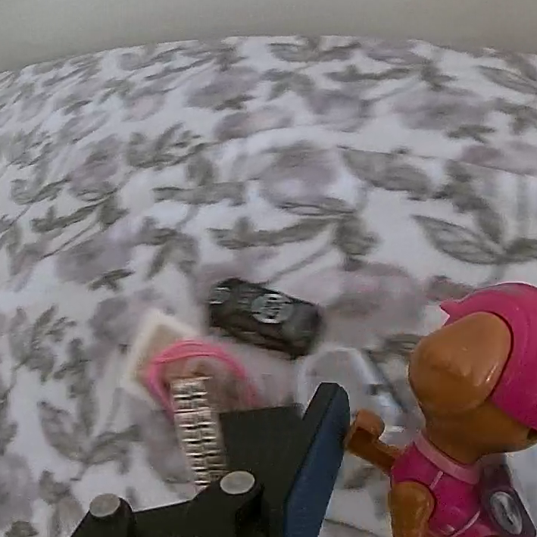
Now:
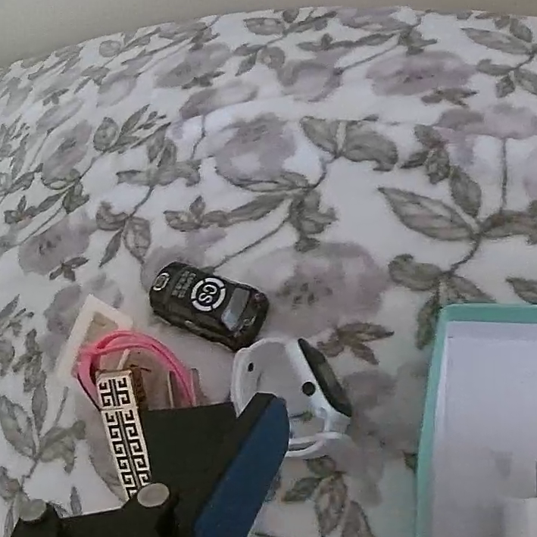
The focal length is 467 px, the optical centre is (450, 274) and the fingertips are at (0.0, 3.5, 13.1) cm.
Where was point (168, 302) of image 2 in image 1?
[229, 315]
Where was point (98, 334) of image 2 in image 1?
[163, 343]
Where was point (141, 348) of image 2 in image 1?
[206, 357]
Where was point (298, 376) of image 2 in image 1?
[361, 379]
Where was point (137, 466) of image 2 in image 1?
[212, 463]
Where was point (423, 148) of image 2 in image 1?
[453, 181]
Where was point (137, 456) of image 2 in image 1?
[212, 454]
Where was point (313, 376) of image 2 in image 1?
[375, 380]
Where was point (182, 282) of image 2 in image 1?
[243, 296]
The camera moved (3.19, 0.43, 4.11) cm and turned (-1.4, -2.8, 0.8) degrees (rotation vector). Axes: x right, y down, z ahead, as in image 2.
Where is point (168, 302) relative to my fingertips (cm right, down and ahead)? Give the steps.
Match in image 1: (229, 315)
Lens distortion: too large to triangulate
Depth by eye ~ 20.5 cm
Right of the camera ~ -14.3 cm
Down from the camera ~ 1.4 cm
Offset = (right, down, depth) - fingertips = (-14.3, 1.4, 20.5) - (0.0, 3.5, 13.1) = (-14.3, -2.1, 7.4) cm
If I closed now, would that point be between the fingertips? no
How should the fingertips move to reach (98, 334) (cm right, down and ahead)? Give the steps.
Match in image 1: (163, 343)
Lens distortion: too large to triangulate
Depth by eye ~ 18.5 cm
Right of the camera ~ -17.8 cm
Down from the camera ~ 3.1 cm
Offset = (right, down, depth) - fingertips = (-17.8, 3.1, 18.5) - (0.0, 3.5, 13.1) = (-17.8, -0.4, 5.4) cm
If I closed now, would that point be between the fingertips? no
